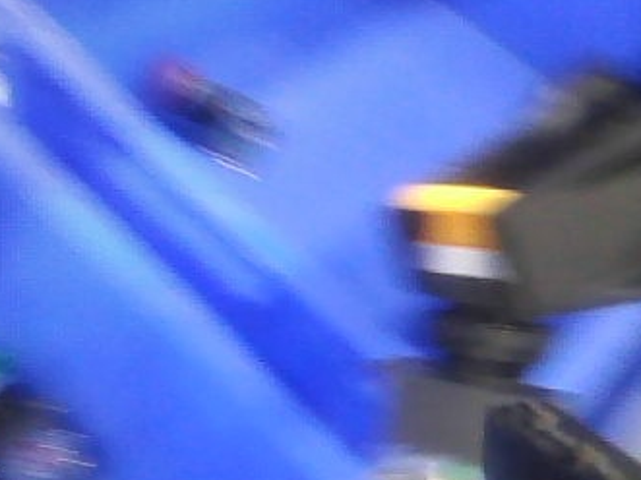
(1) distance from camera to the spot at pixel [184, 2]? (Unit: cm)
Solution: approximately 57.1cm
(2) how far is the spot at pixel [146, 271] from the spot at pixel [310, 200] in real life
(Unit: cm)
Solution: approximately 27.5cm
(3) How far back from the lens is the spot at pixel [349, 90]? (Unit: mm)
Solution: approximately 690mm
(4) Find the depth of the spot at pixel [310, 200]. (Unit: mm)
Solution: approximately 619mm
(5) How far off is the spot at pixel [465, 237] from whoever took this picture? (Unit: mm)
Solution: approximately 193mm
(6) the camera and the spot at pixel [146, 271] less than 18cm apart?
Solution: no
